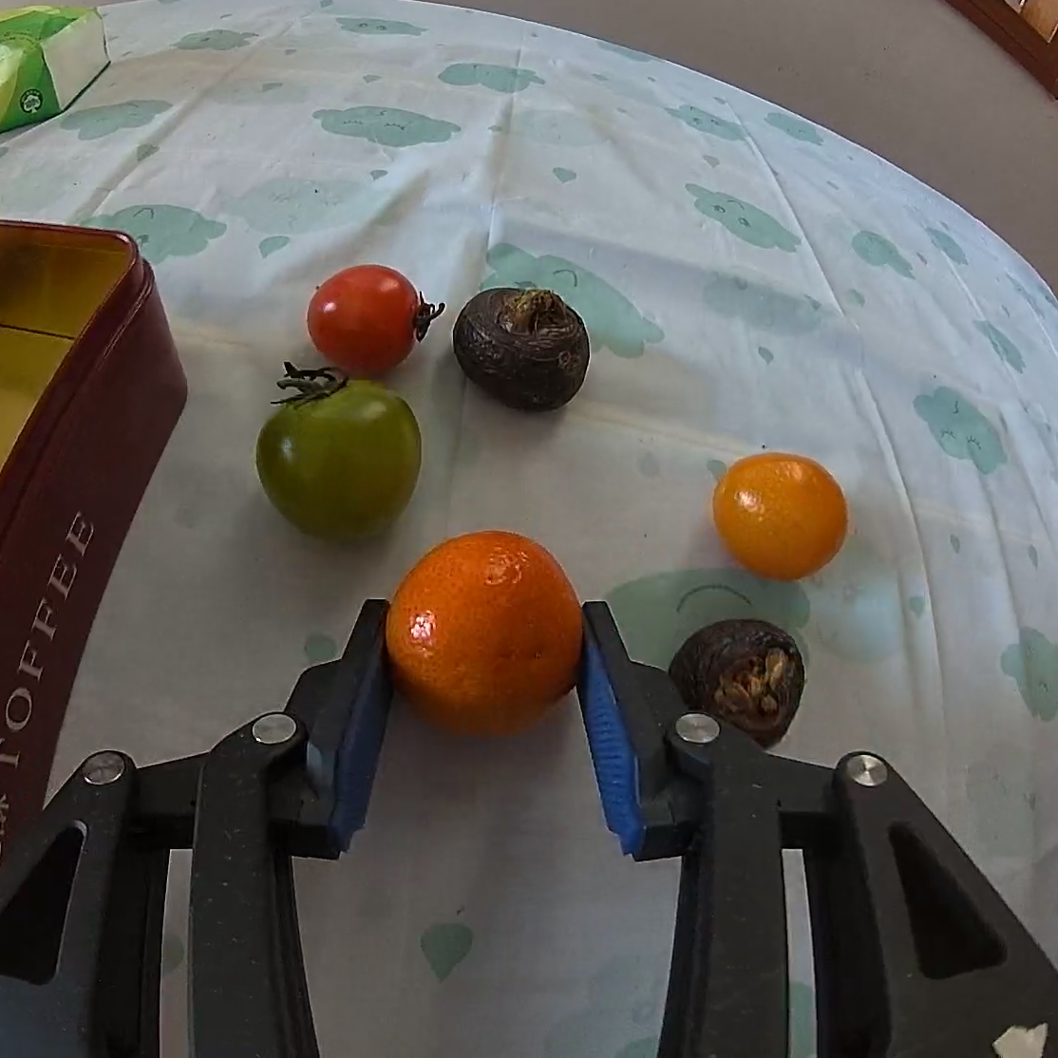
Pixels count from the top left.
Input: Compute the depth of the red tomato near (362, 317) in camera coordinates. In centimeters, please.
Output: 14.8 cm
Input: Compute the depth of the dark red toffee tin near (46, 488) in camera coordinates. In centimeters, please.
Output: 8.8 cm
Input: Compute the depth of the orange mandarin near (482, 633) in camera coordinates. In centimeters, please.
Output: 9.4 cm
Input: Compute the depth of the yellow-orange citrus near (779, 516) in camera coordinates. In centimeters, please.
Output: 13.4 cm
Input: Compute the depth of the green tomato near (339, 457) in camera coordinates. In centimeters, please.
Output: 11.8 cm
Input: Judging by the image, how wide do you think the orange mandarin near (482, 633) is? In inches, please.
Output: 1.4 in
